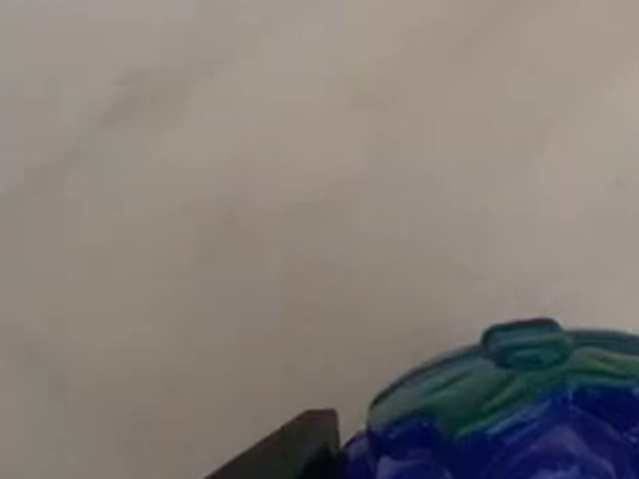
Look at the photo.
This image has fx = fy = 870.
- Tell me how far it is between the point at (132, 191) and the point at (191, 306). Use millimeters. Roughly is fine. Just the number.
= 21
- depth of the point at (81, 397)
Use millimeters. Roughly is fine. Just the number.
= 136
- Tell me how far into the scene the point at (132, 202) sits, measured from the camera. Use millimeters. Roughly is fine. Just the number.
= 143
- What's the length of the vector from the point at (132, 202) to the point at (78, 271) (millimeters)? Roughly is fine. Just the number.
= 14
- depth from camera for the point at (20, 100)
Use millimeters. Roughly is fine. Just the number.
= 149
- Less than 270 mm from the camera: is that where the point at (78, 271) is?
= yes
- camera to the point at (191, 306) distance pls
Use millimeters. Roughly is fine. Just the number.
= 137
- Quick one: depth of the point at (132, 191) (millimeters)? Roughly is fine. Just the number.
= 143
